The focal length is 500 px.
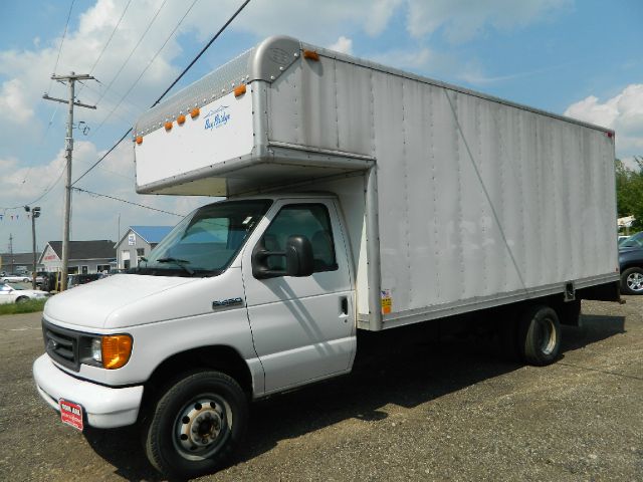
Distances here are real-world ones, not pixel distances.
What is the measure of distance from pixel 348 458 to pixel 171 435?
1.36 metres

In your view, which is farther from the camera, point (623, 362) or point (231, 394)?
point (623, 362)

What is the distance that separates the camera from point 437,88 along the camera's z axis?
5.11 meters

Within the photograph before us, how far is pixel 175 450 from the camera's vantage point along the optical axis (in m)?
3.50

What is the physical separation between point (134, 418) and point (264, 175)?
2.27m

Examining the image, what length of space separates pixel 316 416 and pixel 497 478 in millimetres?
1837

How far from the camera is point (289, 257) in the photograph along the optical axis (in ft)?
12.4

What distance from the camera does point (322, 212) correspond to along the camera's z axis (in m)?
4.49

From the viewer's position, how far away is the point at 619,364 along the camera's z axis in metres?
6.38

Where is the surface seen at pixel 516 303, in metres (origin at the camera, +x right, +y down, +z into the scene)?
(2.51, 0.81, 6.41)

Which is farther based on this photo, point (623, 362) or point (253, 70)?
point (623, 362)

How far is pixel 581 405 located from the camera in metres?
4.88

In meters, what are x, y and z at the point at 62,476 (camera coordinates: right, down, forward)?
(-1.97, 1.80, 3.81)

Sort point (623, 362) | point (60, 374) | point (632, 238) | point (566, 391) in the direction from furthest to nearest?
point (632, 238) → point (623, 362) → point (566, 391) → point (60, 374)

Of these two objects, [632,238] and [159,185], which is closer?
[159,185]

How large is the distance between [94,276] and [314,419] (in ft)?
94.7

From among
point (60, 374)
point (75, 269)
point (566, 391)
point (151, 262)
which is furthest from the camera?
point (75, 269)

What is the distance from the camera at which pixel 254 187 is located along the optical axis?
16.7ft

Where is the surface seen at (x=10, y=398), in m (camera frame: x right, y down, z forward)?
(-3.61, 1.83, 5.80)

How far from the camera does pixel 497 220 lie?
570 cm

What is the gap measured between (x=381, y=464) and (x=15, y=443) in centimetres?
326

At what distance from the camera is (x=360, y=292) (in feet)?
14.8

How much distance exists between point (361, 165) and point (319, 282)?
1081 millimetres
